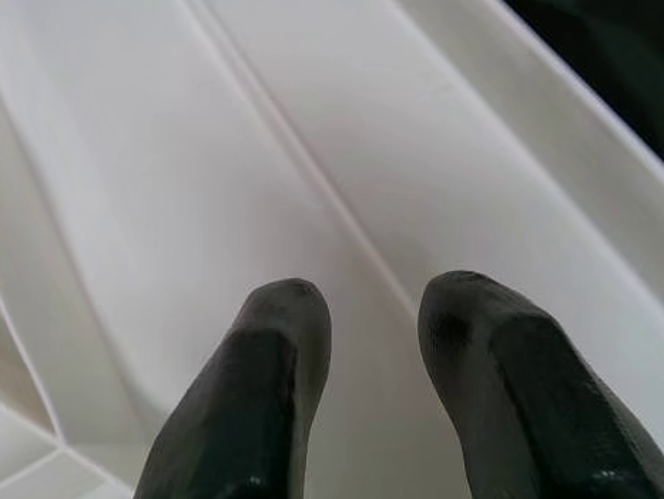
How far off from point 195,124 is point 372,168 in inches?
2.32

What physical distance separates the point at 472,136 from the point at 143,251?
98 millimetres

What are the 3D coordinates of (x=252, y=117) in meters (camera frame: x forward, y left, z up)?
(0.159, 0.022, 0.036)

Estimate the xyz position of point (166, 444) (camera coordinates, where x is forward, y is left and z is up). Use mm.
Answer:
(64, 19, -22)

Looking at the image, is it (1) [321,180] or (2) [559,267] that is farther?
(1) [321,180]

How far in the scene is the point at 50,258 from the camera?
0.581 ft

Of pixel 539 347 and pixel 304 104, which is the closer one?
pixel 539 347

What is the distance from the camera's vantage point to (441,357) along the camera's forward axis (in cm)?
9.0

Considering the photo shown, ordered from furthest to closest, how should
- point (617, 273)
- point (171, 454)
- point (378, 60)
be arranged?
1. point (378, 60)
2. point (617, 273)
3. point (171, 454)

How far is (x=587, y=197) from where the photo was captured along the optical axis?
118 mm

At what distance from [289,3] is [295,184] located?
1.98 inches

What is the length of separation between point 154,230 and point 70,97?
0.062 m

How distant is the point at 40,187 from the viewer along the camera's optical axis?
0.621 feet

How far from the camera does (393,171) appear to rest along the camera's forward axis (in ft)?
0.452

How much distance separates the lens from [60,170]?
18.7cm

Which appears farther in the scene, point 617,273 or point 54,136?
point 54,136

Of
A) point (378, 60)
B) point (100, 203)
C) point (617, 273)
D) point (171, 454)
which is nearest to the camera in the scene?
point (171, 454)

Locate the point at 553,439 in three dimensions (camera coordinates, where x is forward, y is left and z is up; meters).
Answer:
(0.059, -0.023, -0.020)

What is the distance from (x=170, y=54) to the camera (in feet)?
0.577

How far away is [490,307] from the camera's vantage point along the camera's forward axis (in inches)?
3.14

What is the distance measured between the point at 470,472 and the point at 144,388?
103 millimetres

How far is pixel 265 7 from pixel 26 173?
0.098 meters

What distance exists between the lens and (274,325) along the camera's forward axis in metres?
0.075
